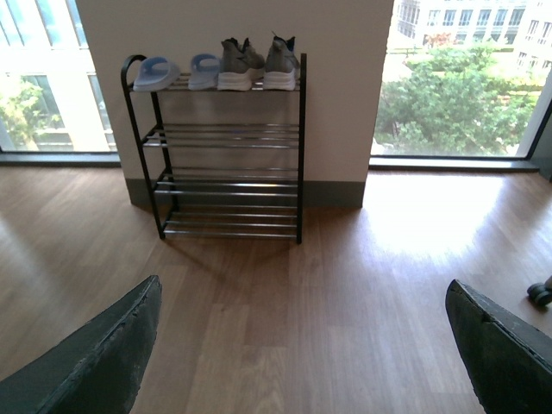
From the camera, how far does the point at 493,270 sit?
1.048m

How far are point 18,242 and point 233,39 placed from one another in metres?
0.993

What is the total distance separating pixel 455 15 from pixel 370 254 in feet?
3.454

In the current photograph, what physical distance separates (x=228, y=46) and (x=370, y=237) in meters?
0.759

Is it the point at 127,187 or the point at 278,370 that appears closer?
the point at 278,370

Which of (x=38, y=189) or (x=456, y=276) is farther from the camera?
(x=38, y=189)

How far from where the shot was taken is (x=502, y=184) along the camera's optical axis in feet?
5.048

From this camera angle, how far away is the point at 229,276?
103.3cm

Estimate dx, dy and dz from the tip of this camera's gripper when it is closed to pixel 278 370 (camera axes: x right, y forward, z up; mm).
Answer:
(-4, 682, -342)

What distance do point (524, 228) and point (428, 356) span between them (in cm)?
75.5

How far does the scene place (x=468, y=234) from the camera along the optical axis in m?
1.212

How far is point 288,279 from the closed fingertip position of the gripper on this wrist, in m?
0.939

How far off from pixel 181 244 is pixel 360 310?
2.028ft

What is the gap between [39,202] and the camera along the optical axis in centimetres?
141.3

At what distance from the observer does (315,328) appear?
0.877 metres

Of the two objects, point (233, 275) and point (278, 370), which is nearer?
point (278, 370)

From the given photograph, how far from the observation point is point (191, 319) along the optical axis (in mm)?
898

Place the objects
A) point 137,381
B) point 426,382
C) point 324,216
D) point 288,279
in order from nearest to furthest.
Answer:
point 137,381 → point 426,382 → point 288,279 → point 324,216

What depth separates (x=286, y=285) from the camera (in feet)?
3.284

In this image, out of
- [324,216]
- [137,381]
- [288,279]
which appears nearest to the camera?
[137,381]

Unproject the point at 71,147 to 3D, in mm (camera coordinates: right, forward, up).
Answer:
(-1055, 1752, 330)

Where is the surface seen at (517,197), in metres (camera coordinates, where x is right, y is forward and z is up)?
(1.014, 1.432, 0.056)

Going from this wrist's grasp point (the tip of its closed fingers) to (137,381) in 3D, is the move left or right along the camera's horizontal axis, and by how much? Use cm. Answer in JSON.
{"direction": "left", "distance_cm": 4.3}

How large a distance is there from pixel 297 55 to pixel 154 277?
1.094 metres

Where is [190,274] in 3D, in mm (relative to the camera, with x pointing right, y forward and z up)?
(-261, 1040, -192)

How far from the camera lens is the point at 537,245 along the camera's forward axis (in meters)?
1.158

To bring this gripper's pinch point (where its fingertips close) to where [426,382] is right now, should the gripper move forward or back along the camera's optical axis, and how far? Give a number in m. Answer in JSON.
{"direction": "forward", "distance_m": 0.655}
